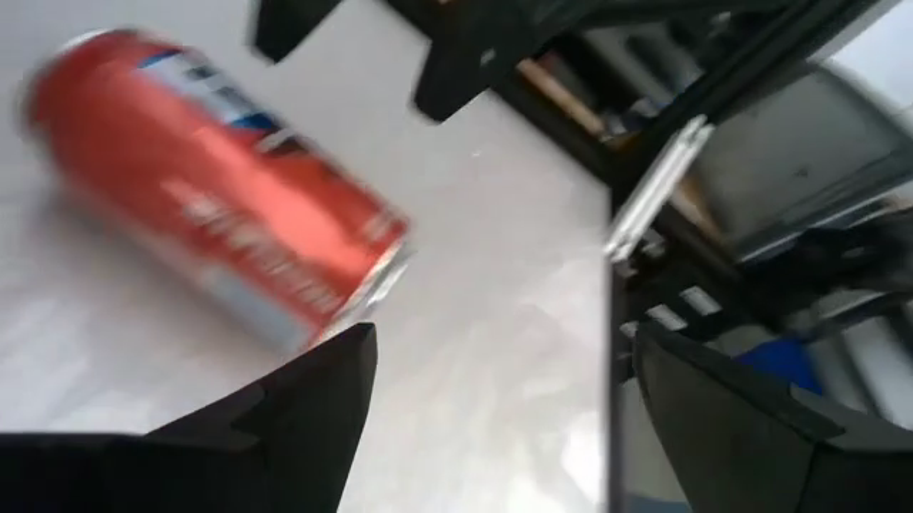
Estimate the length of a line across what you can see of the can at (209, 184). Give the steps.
Actual span ≈ 5.7 cm
Edges: (155, 252), (268, 112)
Apparent span = √((268 − 155)² + (252 − 112)²) = 180 px
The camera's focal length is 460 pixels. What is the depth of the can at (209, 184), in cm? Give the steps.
Depth = focal length × actual span ÷ apparent span = 460 × 5.7 ÷ 180 = 14.6 cm
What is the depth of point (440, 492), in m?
0.190
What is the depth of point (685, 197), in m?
1.010
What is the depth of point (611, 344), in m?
0.328
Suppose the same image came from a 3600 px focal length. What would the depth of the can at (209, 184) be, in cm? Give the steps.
Depth = focal length × actual span ÷ apparent span = 3600 × 5.7 ÷ 180 = 114.0 cm
